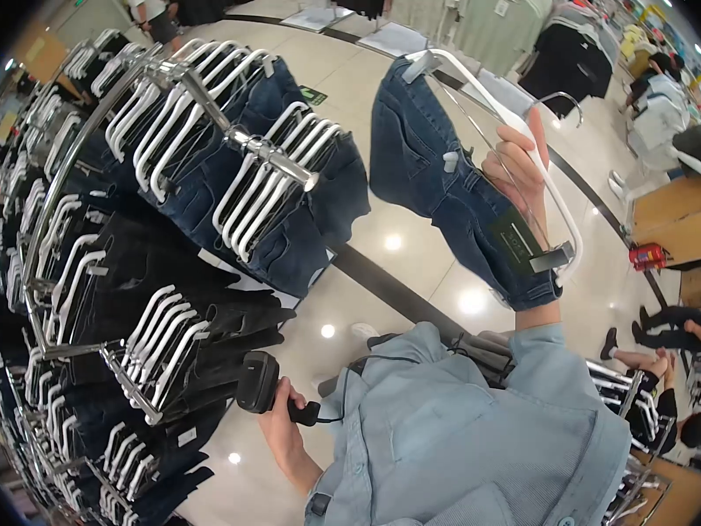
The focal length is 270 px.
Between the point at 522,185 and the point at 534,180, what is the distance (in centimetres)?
1.9

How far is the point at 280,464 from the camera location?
32.1cm

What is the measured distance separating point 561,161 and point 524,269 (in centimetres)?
263.6

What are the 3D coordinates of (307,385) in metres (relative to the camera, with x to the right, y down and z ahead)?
(-0.264, 0.730, 1.490)

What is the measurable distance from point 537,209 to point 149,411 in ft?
2.480

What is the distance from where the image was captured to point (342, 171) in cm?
69.1

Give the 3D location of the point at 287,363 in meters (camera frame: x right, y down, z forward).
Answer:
(-0.414, 0.646, 1.637)

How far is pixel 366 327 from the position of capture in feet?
5.117

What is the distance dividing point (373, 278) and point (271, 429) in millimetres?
1263

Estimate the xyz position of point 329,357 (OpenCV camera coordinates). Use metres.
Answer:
(-0.130, 0.587, 1.609)

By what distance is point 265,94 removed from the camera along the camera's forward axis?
48.3cm

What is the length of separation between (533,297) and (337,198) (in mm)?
614

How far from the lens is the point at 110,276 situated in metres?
0.430

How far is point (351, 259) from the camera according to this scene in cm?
160.6

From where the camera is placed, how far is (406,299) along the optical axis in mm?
1515

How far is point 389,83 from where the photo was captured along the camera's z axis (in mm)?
345

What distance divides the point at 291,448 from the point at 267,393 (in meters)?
0.099

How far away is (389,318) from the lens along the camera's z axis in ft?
4.988
